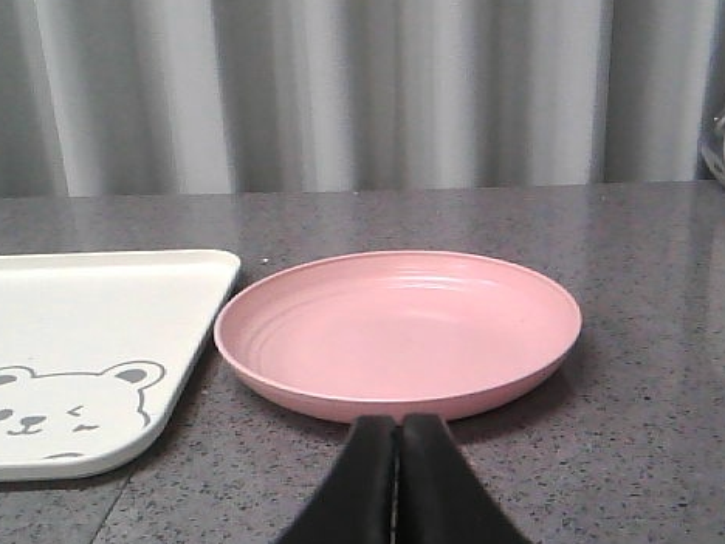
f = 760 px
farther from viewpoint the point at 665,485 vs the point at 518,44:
The point at 518,44.
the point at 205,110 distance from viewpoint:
76.5 centimetres.
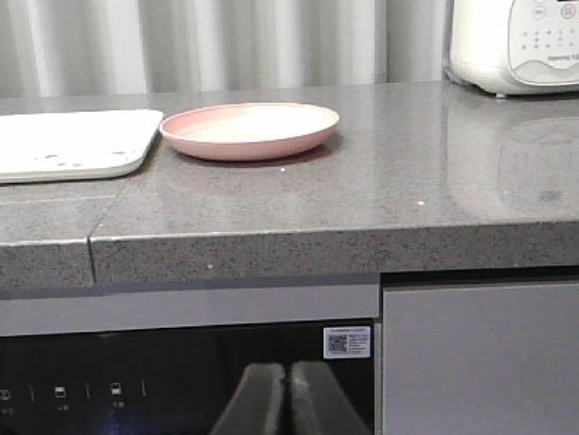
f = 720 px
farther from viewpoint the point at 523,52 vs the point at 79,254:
The point at 523,52.
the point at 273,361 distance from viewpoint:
60.5 centimetres.
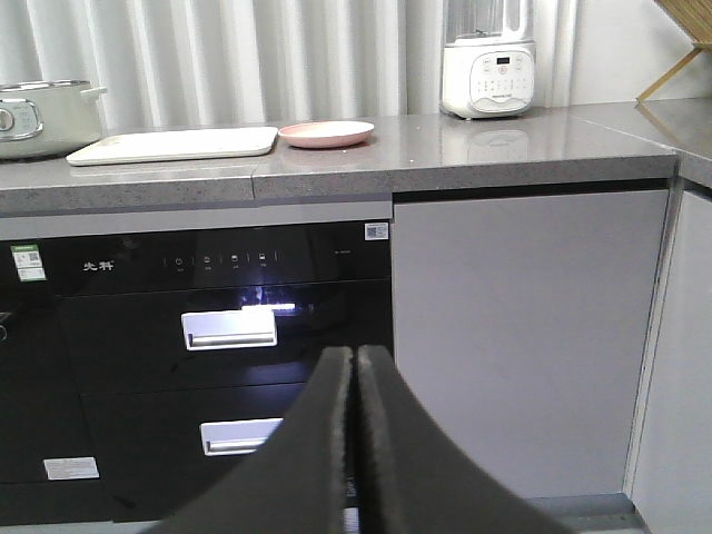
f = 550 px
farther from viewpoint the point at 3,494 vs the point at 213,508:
The point at 3,494.
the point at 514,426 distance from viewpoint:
108.9 centimetres.
